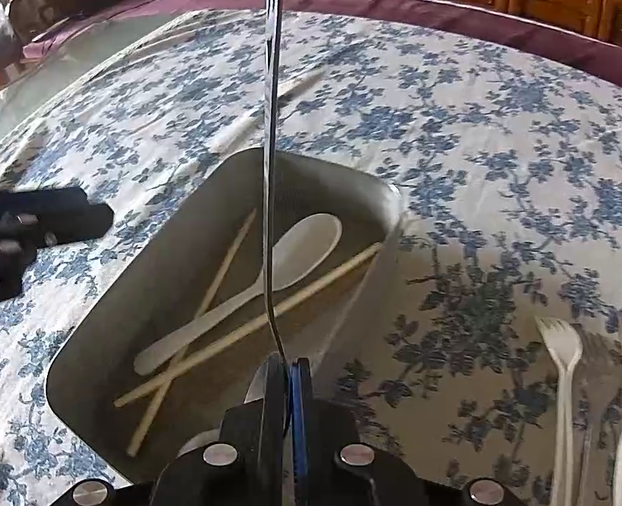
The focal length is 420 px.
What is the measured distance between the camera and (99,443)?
19.3 centimetres

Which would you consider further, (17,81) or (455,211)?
(17,81)

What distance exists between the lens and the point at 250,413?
0.309ft

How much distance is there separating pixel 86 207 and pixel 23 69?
1.736m

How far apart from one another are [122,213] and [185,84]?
22.8 centimetres

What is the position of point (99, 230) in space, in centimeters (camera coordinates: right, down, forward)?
(-10.0, -1.1, 17.9)

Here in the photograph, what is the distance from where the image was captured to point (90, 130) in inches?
16.94

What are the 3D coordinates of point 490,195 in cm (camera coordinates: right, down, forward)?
(14.3, -4.7, 30.8)

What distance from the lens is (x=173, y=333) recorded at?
241mm

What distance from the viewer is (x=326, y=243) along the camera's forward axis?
0.261 m

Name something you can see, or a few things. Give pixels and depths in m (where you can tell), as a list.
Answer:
- ladle (270, 153)
- white spoon (307, 247): 0.263 m

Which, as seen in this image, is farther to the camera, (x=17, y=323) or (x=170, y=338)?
(x=17, y=323)

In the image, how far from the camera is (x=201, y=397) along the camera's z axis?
8.70 inches

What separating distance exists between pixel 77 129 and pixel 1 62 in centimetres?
145.9

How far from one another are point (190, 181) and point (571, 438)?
0.340 m

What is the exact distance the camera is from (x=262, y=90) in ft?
1.430

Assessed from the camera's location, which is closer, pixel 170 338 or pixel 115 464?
pixel 115 464

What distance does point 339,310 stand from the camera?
0.822ft
